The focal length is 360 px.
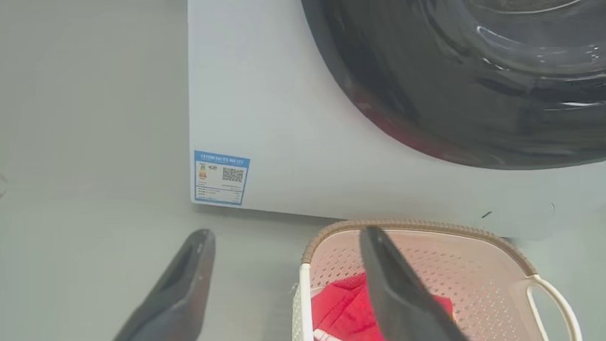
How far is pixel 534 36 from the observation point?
1.094 ft

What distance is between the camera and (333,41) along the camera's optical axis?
297 millimetres

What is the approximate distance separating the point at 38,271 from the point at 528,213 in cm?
70.6

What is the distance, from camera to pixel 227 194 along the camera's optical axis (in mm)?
515

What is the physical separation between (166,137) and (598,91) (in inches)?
23.11

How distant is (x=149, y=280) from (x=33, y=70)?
484mm

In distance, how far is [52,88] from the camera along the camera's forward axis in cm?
64.8

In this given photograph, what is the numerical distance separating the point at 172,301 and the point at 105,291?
45.3 cm

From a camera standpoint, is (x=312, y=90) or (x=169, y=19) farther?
(x=169, y=19)

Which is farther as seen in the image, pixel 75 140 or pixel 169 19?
pixel 169 19

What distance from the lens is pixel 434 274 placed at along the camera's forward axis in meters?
0.517

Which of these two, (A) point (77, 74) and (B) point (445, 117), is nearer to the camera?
(B) point (445, 117)

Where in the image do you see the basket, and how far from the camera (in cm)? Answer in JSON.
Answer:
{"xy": [487, 278], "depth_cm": 47.6}

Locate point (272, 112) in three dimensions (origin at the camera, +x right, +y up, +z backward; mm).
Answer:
(-32, 61, -396)

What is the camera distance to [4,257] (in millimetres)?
446

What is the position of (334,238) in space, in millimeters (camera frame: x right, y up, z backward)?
(36, -79, -415)

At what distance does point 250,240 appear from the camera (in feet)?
1.781

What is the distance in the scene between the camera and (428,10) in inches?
11.70
